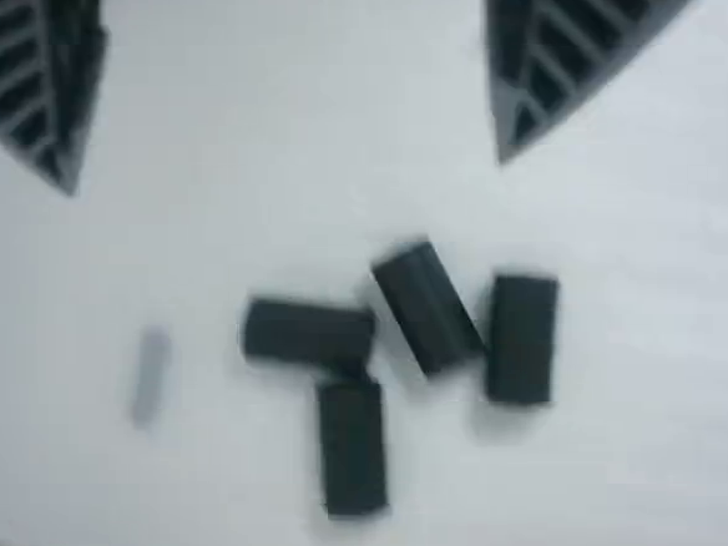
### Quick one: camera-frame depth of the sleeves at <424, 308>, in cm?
~25.9 centimetres

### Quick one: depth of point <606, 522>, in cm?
~28.2 centimetres

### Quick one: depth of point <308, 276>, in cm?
~31.0 centimetres

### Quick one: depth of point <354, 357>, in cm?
~26.8 centimetres

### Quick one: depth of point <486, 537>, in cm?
~28.9 centimetres

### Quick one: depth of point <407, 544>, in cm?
~29.4 centimetres

